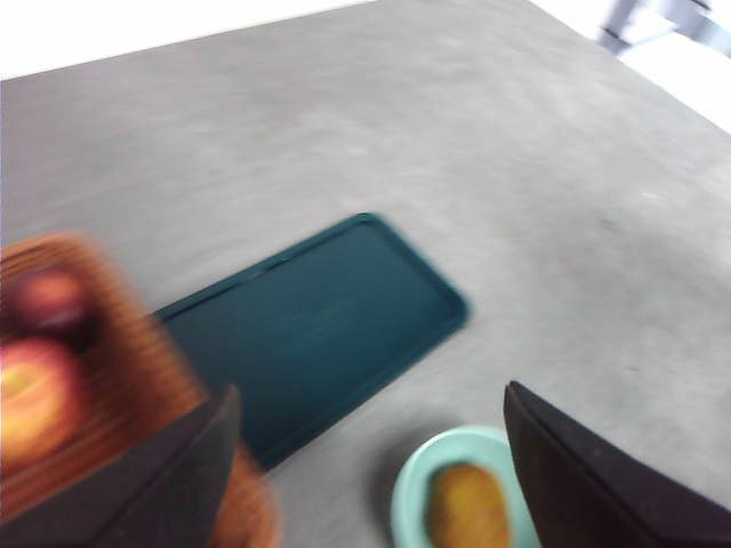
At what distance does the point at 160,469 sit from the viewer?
0.09 meters

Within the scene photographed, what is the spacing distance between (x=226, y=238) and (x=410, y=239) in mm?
188

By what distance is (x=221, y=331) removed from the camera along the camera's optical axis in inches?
17.31

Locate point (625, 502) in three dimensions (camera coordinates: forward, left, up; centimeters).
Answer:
(7.4, -3.6, -3.2)

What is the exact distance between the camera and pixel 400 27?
821 millimetres

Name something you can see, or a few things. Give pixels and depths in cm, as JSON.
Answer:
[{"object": "bowl", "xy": [409, 493], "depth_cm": 38.5}, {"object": "tray", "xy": [314, 328], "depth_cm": 46.0}]

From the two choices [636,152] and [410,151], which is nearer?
[410,151]

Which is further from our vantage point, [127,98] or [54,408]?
[127,98]

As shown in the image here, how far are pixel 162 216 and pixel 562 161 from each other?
1.633ft

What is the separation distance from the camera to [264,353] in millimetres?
435

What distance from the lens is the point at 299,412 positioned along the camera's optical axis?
1.349 ft

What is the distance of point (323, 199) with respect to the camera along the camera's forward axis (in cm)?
56.2

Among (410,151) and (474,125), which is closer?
(410,151)

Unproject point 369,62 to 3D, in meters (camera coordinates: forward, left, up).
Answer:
(0.743, 0.007, 0.304)

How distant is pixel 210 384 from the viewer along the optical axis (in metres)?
0.41

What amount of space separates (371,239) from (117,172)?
0.873 ft

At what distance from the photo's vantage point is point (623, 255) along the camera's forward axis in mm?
599

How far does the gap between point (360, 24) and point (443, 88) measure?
0.18m
